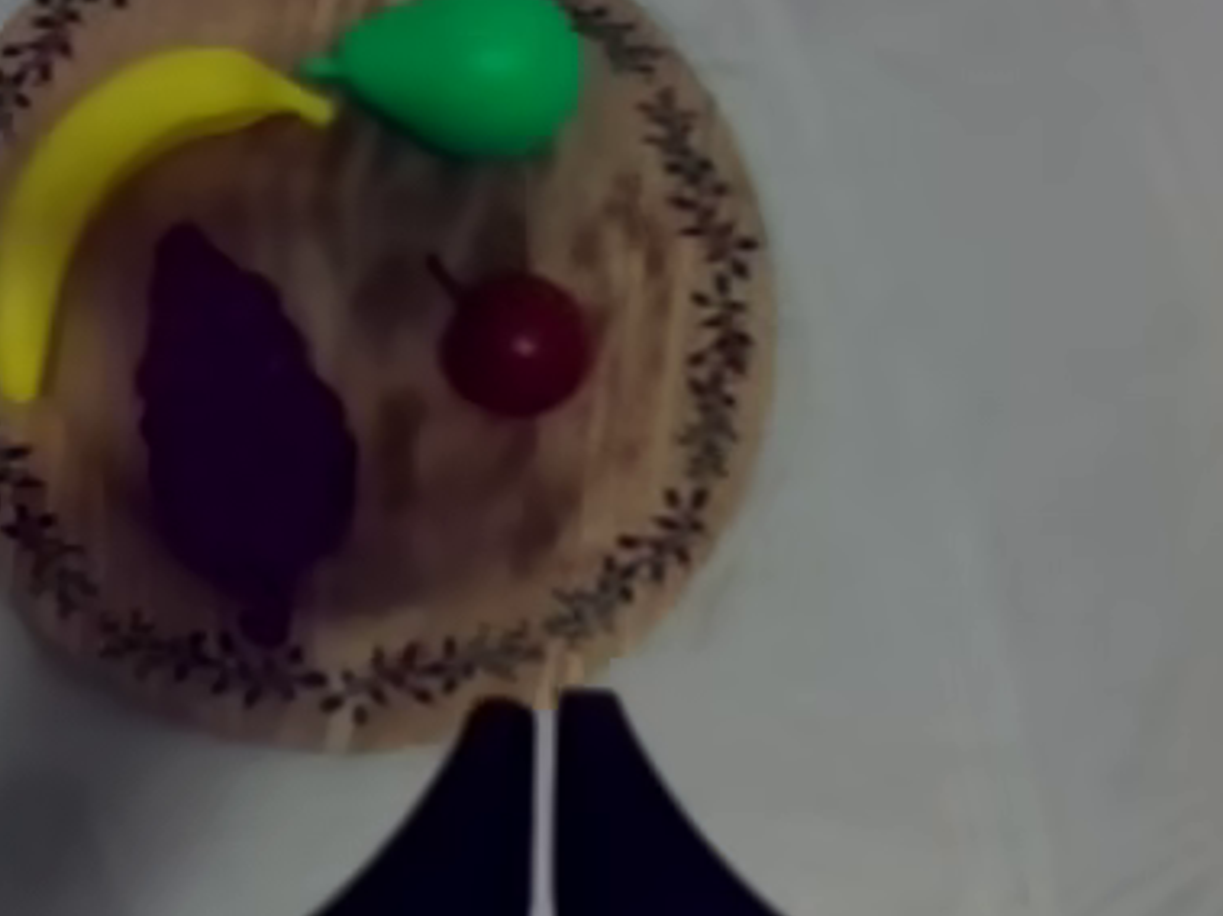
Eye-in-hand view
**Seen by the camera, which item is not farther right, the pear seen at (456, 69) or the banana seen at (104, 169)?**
the banana

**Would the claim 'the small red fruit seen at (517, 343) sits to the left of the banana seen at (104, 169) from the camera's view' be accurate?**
no

